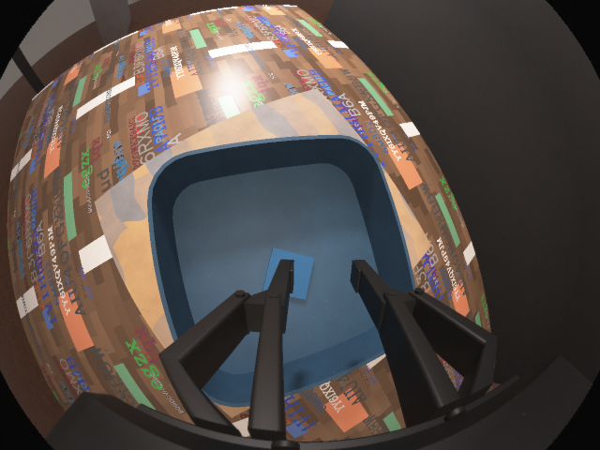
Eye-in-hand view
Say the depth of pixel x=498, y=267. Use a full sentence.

Seen from the camera, pixel x=498, y=267 lies at a depth of 38.5cm.

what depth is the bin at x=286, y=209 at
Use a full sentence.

The distance between the lens and the bin at x=286, y=209 is 24.0cm.

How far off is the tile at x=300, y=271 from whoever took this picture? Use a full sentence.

From the lens, the tile at x=300, y=271 is about 22.5cm away.

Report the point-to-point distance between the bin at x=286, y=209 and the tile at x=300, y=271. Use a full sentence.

Measured point to point, the bin at x=286, y=209 and the tile at x=300, y=271 are 7.3cm apart.

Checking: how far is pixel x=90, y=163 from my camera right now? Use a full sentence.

The depth at pixel x=90, y=163 is 18.1cm.

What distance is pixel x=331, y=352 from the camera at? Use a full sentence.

As far as I can tell, pixel x=331, y=352 is 20.4cm from the camera.

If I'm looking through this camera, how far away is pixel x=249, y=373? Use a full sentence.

The depth of pixel x=249, y=373 is 18.6cm.

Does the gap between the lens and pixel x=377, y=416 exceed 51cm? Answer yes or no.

no

